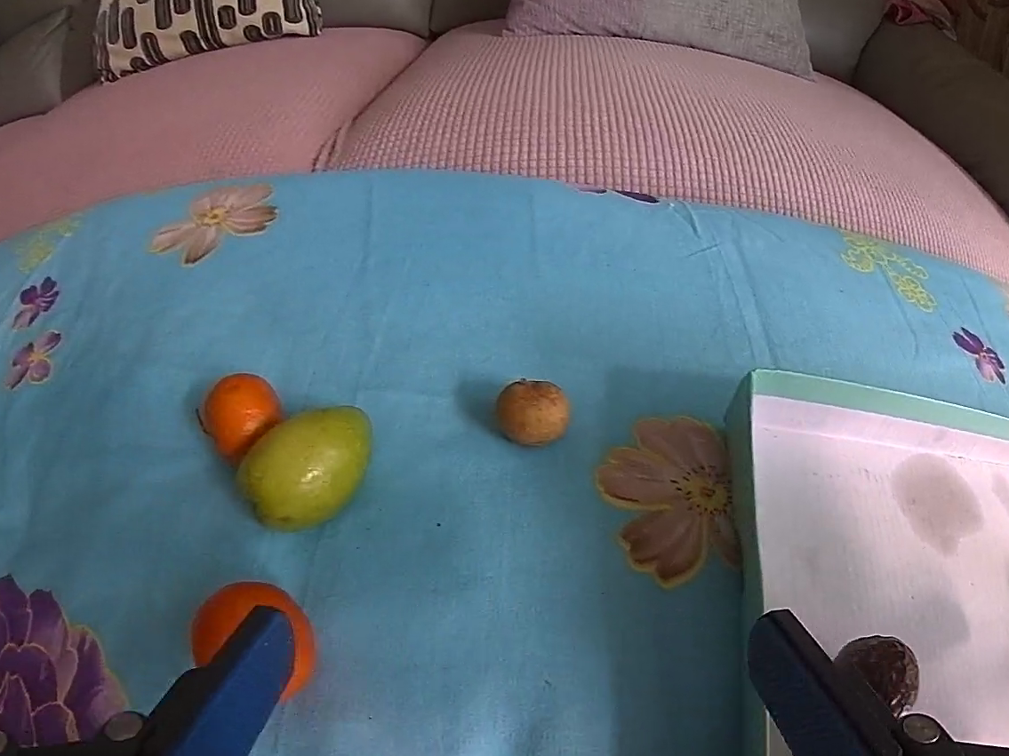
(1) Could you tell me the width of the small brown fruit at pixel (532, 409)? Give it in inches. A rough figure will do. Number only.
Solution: 1
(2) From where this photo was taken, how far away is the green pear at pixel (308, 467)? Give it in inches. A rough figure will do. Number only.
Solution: 7
